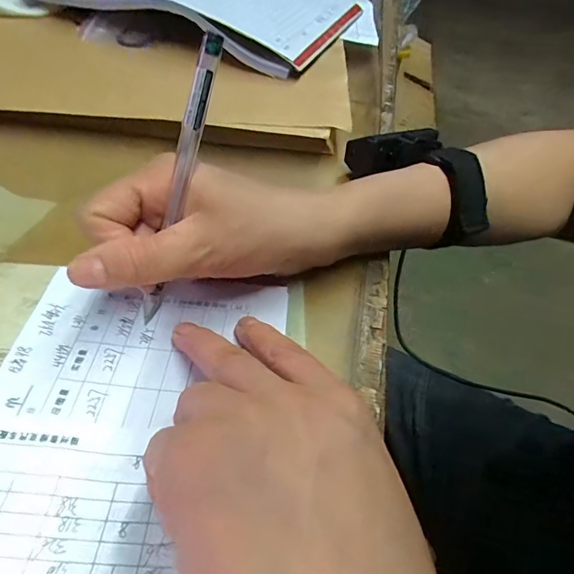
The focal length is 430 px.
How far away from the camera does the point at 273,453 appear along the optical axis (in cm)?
11.9

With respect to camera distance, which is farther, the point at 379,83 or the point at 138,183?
the point at 379,83

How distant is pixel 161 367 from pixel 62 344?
5.1cm

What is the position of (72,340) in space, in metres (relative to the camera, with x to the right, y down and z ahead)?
(-0.107, 0.026, 0.212)

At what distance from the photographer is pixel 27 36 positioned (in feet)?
1.355

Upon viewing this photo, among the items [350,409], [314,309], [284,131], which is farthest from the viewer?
[284,131]

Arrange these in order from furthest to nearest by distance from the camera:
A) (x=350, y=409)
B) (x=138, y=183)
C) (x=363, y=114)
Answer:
(x=363, y=114) > (x=138, y=183) > (x=350, y=409)

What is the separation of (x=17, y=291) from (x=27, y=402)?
0.078 m

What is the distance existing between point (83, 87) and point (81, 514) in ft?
1.240

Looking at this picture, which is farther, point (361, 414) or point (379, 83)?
point (379, 83)

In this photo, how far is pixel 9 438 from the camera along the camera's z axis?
0.572 feet

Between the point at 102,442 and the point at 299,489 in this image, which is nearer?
the point at 299,489

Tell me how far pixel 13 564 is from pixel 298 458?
11.2cm

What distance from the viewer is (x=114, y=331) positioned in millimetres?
218

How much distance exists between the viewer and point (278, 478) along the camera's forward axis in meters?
0.113

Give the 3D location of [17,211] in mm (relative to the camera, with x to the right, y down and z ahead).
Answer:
(-175, -49, 278)

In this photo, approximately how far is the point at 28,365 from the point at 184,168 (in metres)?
0.118

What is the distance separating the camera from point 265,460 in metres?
0.118

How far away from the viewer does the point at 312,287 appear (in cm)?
24.8

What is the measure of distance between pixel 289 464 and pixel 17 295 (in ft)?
0.638

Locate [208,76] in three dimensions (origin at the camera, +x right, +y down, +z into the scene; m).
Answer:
(-0.032, -0.087, 0.176)

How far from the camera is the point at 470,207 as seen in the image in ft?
0.839

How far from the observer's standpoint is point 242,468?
0.116 meters
